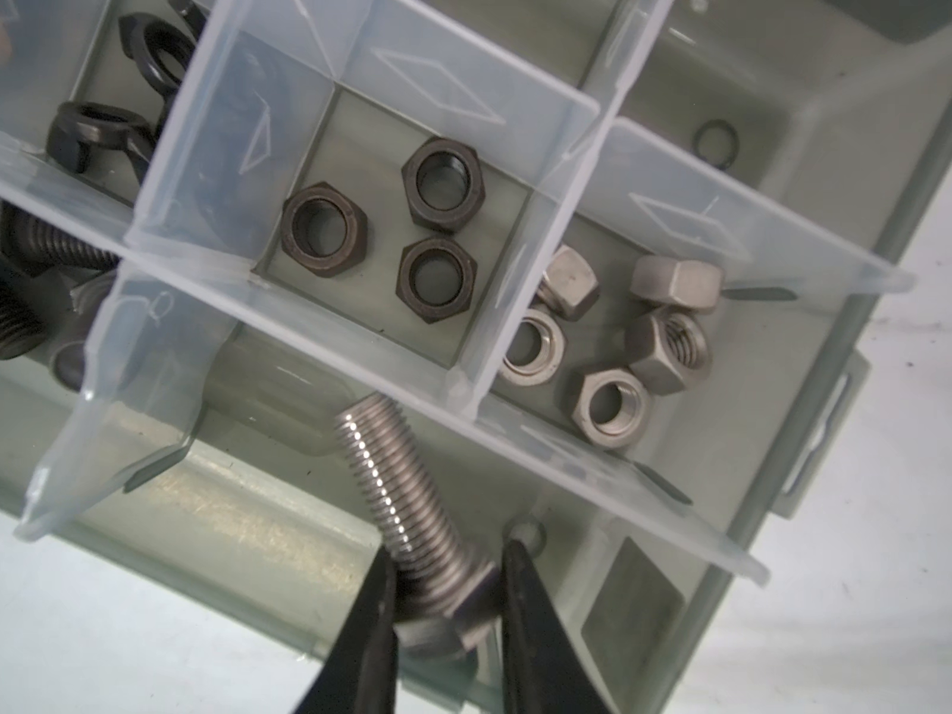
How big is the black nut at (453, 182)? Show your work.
True size: about 2.3 cm
Edge pixels: (406, 194), (482, 175)
Apparent size = sqrt((482 - 406)^2 + (194 - 175)^2) = 78 px
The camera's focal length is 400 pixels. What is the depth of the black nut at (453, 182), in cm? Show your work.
Depth = focal length * true size / apparent size = 400 * 2.3 / 78 = 11.8 cm
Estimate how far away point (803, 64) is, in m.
0.12
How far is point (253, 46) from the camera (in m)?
0.08
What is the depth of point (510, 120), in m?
0.10
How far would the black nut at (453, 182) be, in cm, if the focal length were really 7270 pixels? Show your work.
Depth = focal length * true size / apparent size = 7270 * 2.3 / 78 = 214.4 cm
